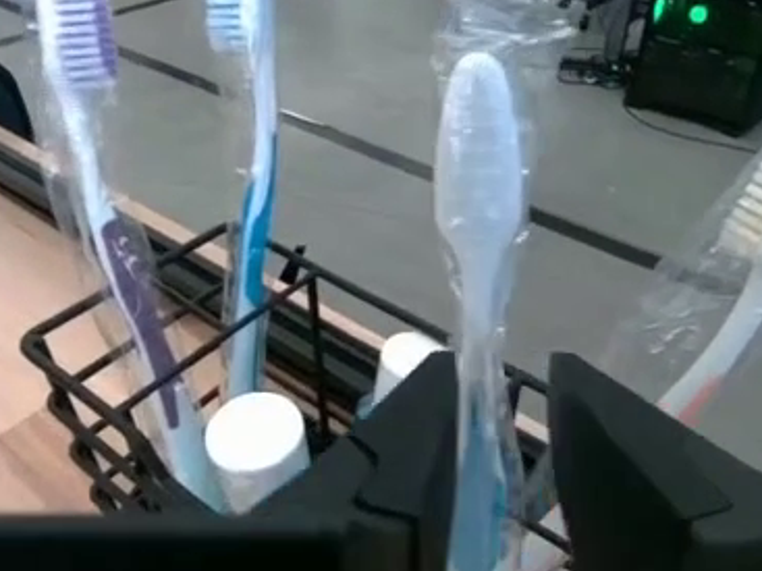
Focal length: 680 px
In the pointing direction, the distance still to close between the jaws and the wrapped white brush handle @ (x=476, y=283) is 0.9 centimetres.
